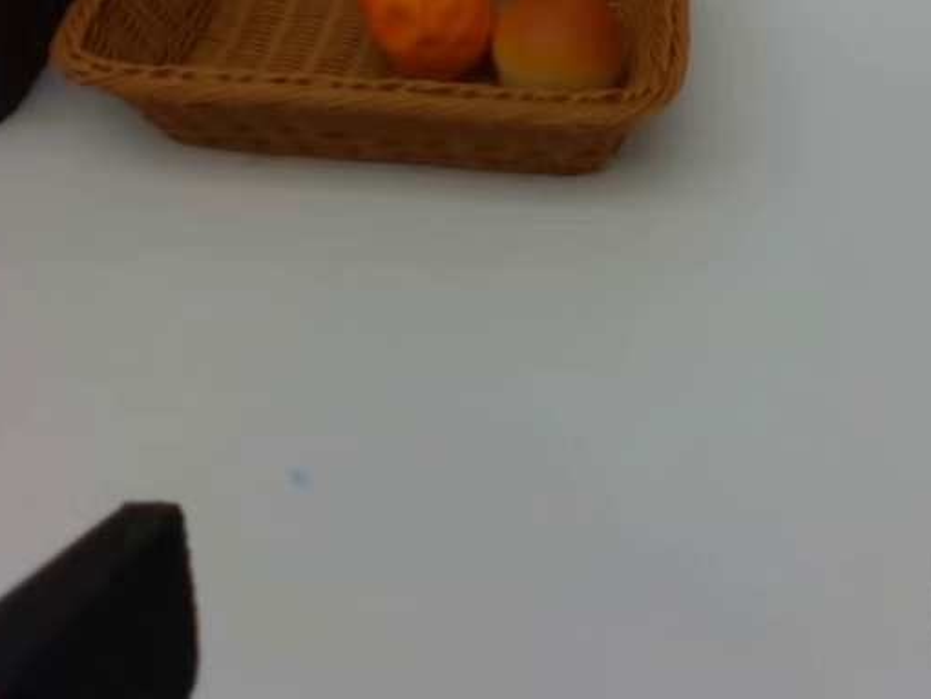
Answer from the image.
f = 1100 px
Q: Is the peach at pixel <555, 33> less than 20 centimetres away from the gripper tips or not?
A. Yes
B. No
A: B.
